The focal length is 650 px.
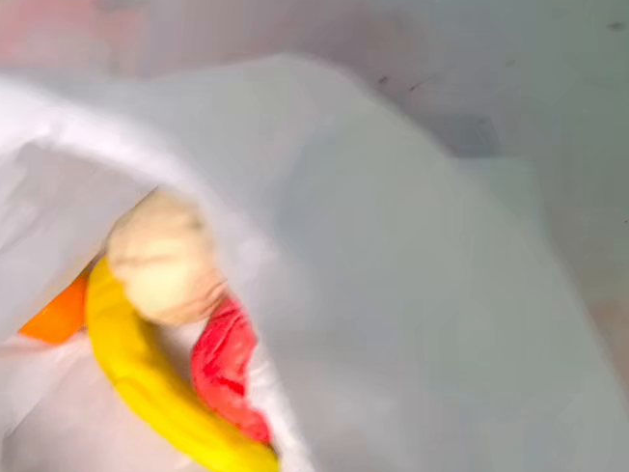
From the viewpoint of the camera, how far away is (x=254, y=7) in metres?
0.40

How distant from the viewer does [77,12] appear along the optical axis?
437 mm

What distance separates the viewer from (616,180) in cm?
32.7

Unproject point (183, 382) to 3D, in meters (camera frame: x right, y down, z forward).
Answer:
(-0.070, 0.073, 0.337)

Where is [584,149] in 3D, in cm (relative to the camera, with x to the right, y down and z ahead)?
(12.1, -3.7, 33.4)

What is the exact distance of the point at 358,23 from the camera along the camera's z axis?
0.38m

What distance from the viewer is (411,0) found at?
374 millimetres

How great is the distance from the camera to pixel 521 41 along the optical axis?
0.35m

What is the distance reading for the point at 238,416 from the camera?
0.29 meters

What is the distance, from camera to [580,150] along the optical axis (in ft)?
1.10

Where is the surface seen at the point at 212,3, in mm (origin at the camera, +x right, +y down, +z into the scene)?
(-66, -136, 408)

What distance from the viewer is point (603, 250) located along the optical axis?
321 millimetres
